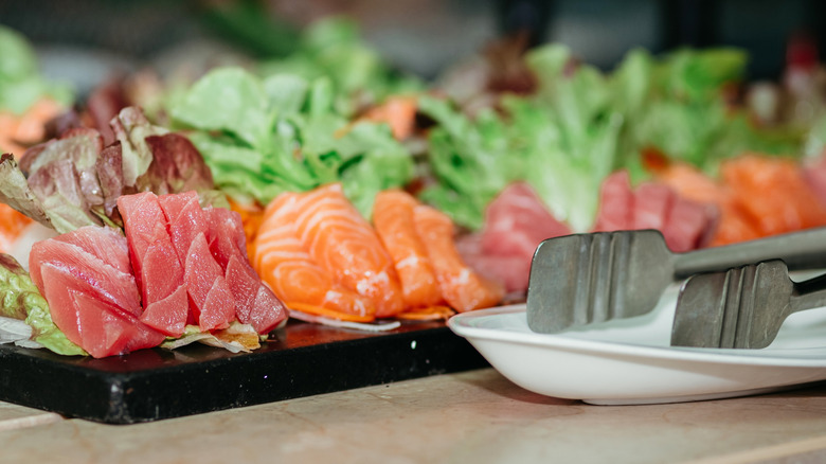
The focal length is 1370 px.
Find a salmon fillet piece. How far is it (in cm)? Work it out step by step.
Position in the image: (406, 248)
Edges: (385, 191), (427, 306)
Size in the image = sqrt((427 - 385)**2 + (306 - 191)**2) = 122 px
Actual size ~ 6.5 cm
Distance from the camera = focal length * actual size / size in the image = 1370 * 6.5 / 122 = 73.0 cm
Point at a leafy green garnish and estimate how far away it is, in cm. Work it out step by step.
Position in the image: (287, 138)
Edges: (173, 106), (412, 174)
Size in the image = sqrt((412 - 173)**2 + (174 - 106)**2) = 248 px
Actual size ~ 13.7 cm
Distance from the camera = focal length * actual size / size in the image = 1370 * 13.7 / 248 = 75.7 cm
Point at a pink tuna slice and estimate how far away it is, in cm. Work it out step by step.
Position in the image: (155, 262)
Edges: (137, 194), (175, 336)
Size in the image = sqrt((175 - 137)**2 + (336 - 194)**2) = 147 px
Actual size ~ 6.7 cm
Distance from the camera = focal length * actual size / size in the image = 1370 * 6.7 / 147 = 62.4 cm
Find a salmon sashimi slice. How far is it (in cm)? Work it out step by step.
Position in the image: (348, 247)
Edges: (305, 193), (399, 311)
Size in the image = sqrt((399 - 305)**2 + (311 - 193)**2) = 151 px
Actual size ~ 7.8 cm
Distance from the camera = focal length * actual size / size in the image = 1370 * 7.8 / 151 = 70.8 cm
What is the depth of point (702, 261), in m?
0.682
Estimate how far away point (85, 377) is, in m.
0.579
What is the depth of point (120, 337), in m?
0.601
